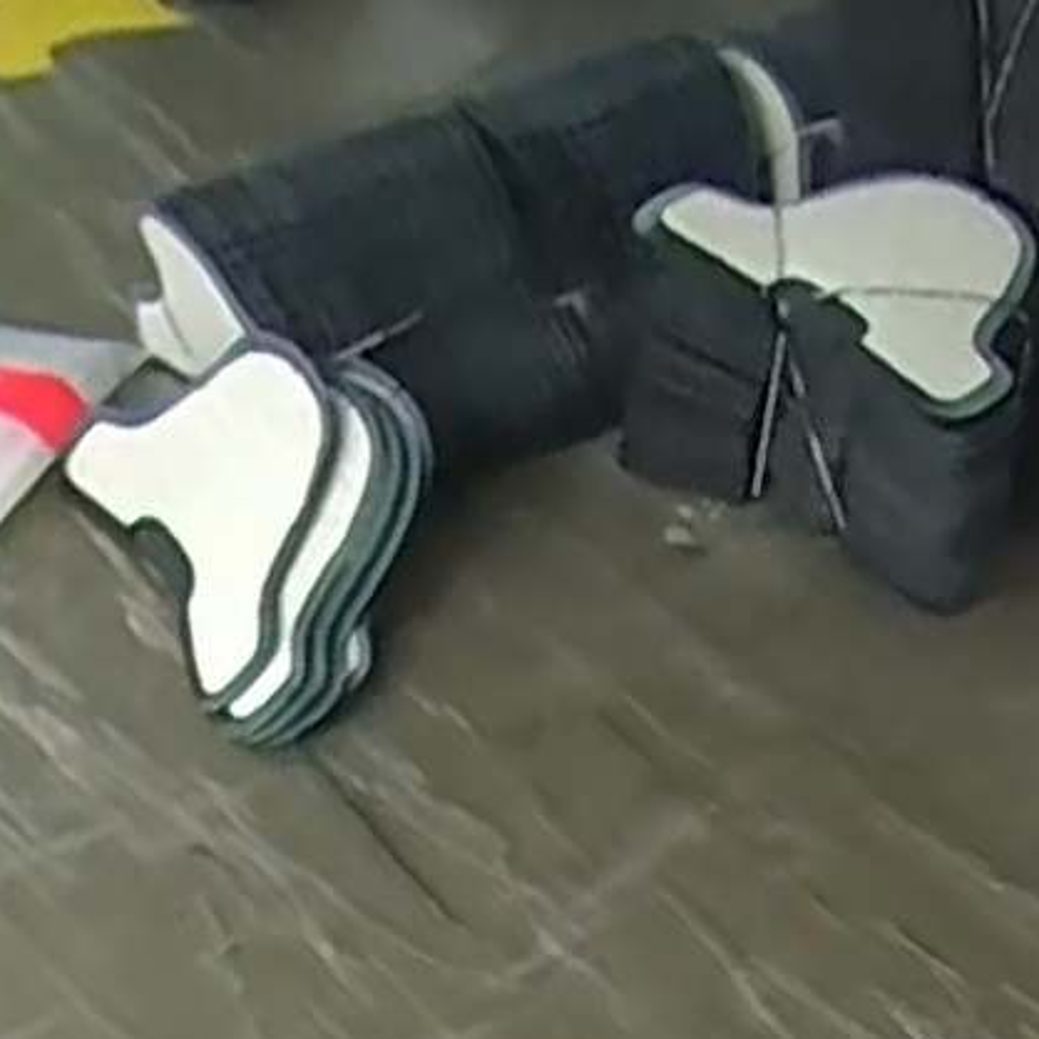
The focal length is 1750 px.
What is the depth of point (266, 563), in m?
0.520
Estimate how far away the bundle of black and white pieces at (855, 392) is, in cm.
55.6
